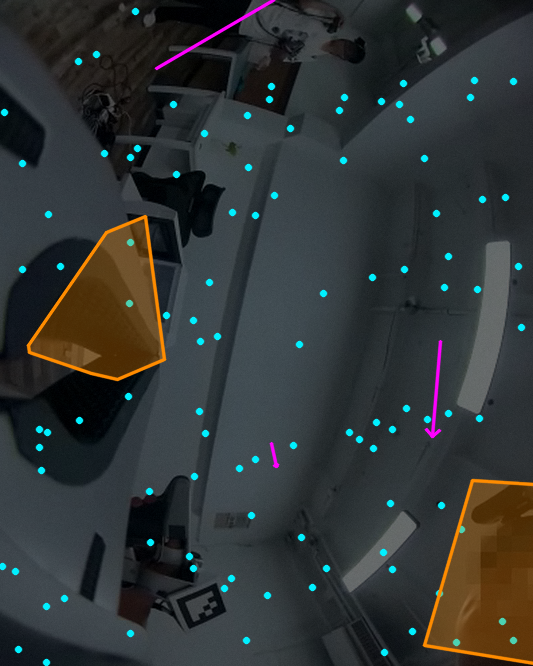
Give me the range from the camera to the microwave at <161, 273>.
0.91 metres

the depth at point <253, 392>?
2.09 metres

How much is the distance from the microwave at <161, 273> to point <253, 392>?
1.55 metres

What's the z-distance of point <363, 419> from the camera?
2.21 metres

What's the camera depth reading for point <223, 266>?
2.02 metres

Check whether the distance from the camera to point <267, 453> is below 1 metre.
no

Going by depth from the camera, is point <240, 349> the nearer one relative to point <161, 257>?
no

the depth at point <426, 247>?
2.00 metres

